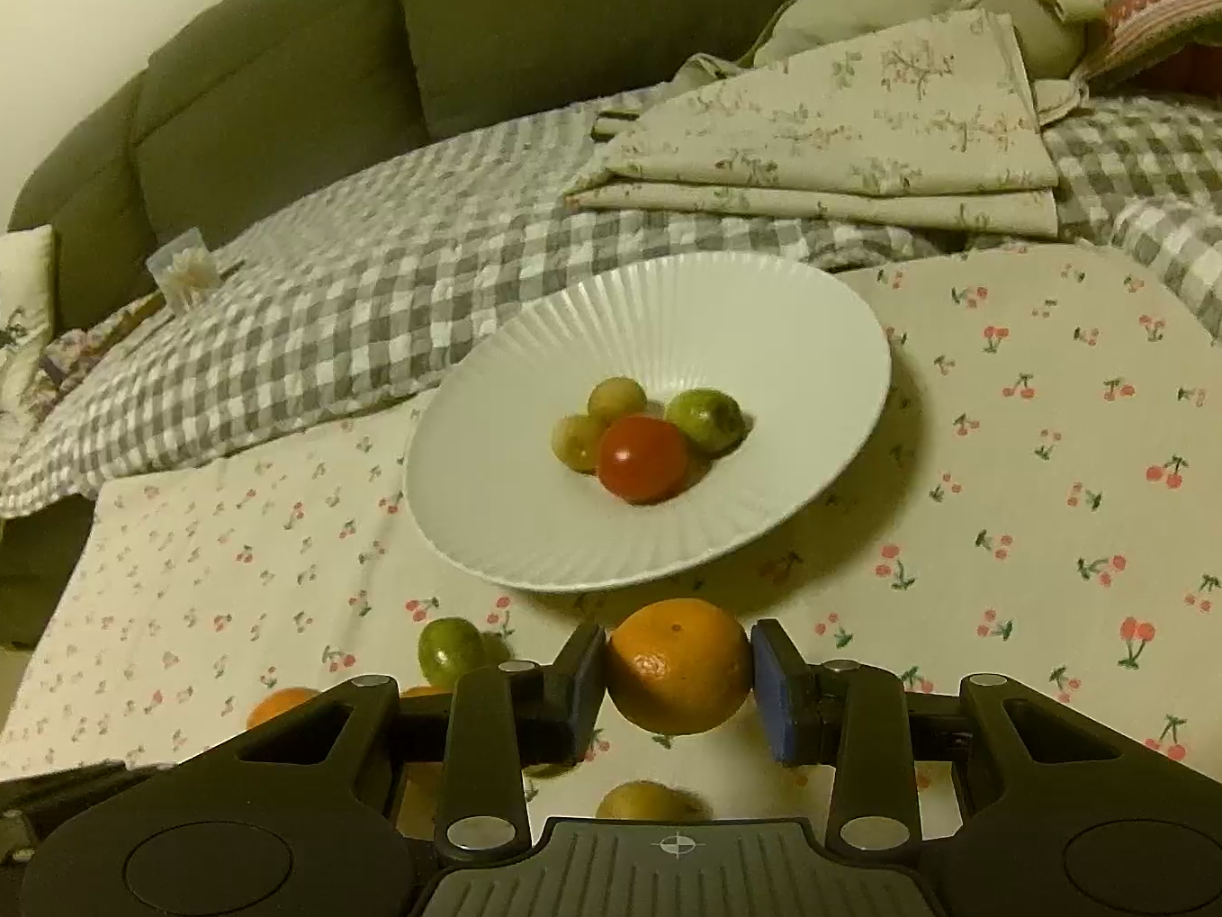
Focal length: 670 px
For the green fruit located at (711,419), the width is 3.1cm.
Between the red fruit located at (641,452) and the white plate, the more distant from the lens is the white plate.
The red fruit located at (641,452) has a width of 3.6cm.
The distance between the lens and the yellow-green fruit located at (625,391) is 30.5cm.
